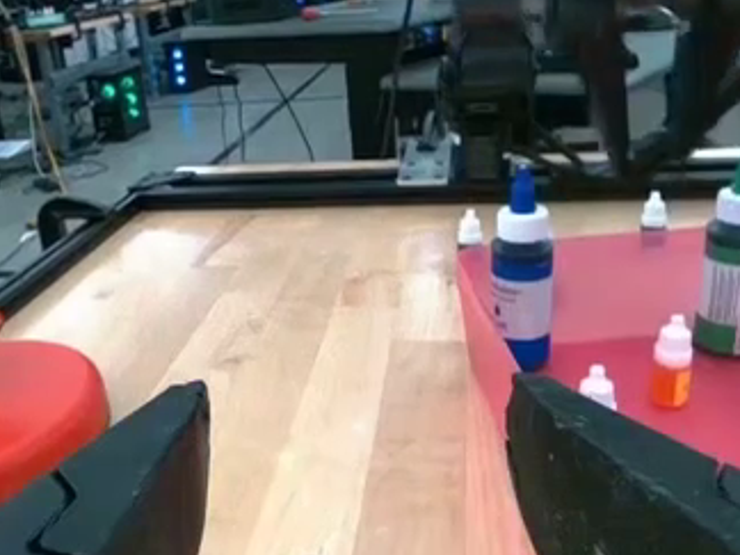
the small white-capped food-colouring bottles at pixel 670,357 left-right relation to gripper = Right
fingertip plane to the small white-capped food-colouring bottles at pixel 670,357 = 24 cm
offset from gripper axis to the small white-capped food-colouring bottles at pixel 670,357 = 19 cm right and 12 cm down
